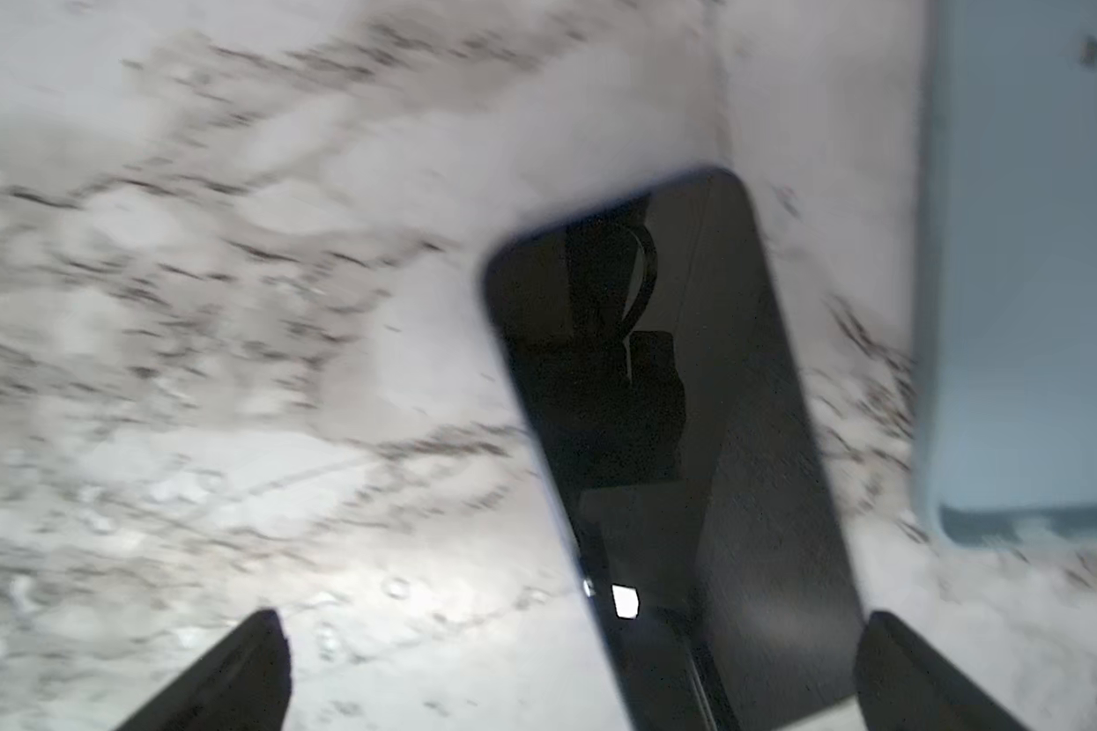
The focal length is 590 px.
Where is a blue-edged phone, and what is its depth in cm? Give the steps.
Pixel: (670, 461)
Endpoints: (600, 207), (784, 729)
Size in the image = sqrt((784 - 600)^2 + (729 - 207)^2) = 553 px
Actual size: about 14.5 cm
Depth = focal length * actual size / size in the image = 590 * 14.5 / 553 = 15.5 cm
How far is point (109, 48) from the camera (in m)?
0.14
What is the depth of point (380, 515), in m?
0.16
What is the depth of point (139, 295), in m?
0.14
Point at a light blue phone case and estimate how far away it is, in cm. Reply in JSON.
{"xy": [1064, 241], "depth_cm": 16.5}
